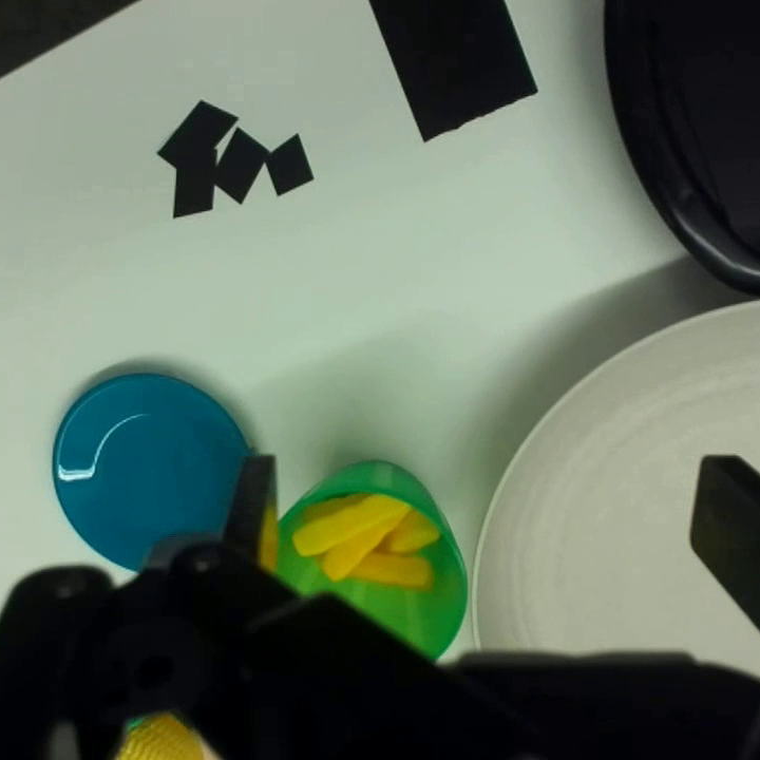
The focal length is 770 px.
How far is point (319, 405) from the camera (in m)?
0.352
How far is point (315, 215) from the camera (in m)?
0.337
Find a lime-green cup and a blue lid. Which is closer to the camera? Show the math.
Lime-green cup: pixel (419, 613), depth ≈ 29.0 cm
Blue lid: pixel (152, 450), depth ≈ 36.1 cm
Comparison: 29.0 < 36.1
Closer: lime-green cup
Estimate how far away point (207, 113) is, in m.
0.335
